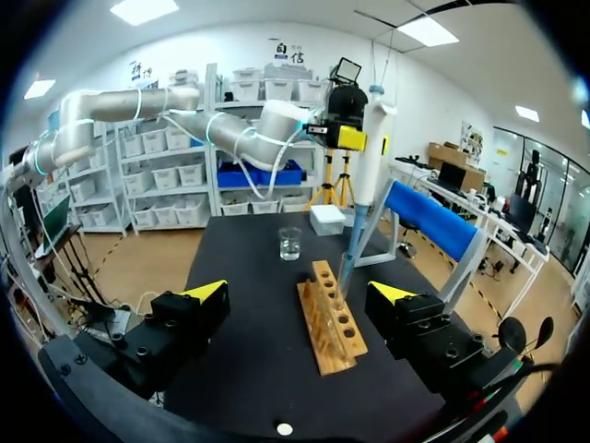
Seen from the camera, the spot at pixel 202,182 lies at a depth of 190.0 centimeters.
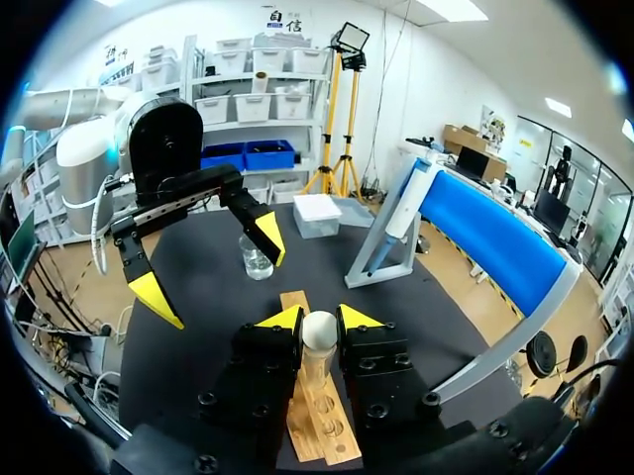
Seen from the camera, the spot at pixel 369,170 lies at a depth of 261.9 centimeters.
